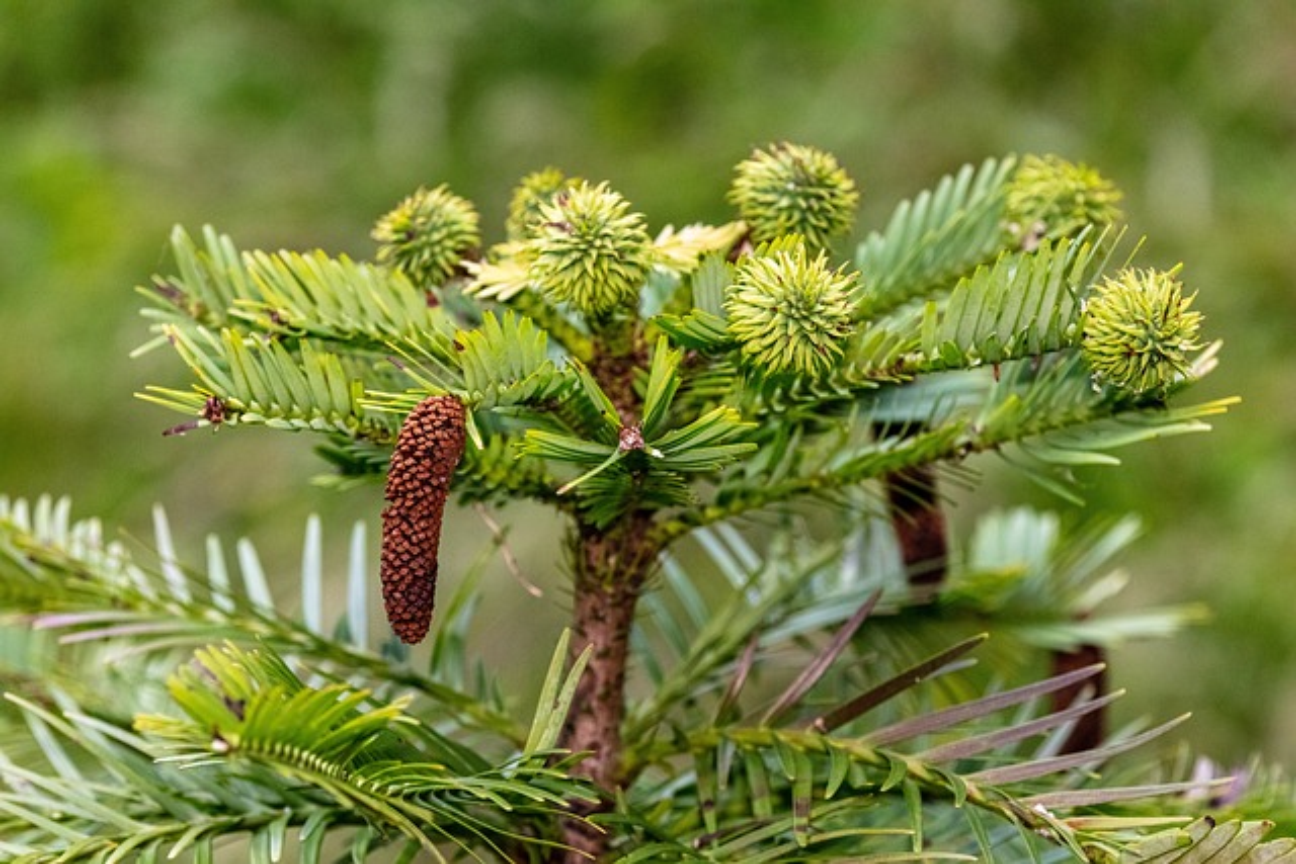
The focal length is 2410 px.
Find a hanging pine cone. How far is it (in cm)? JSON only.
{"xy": [418, 512], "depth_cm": 87.0}
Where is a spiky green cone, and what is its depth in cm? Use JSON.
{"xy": [790, 310], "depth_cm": 88.5}
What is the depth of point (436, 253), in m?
0.999
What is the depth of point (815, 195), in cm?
98.6
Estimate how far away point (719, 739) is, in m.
1.001
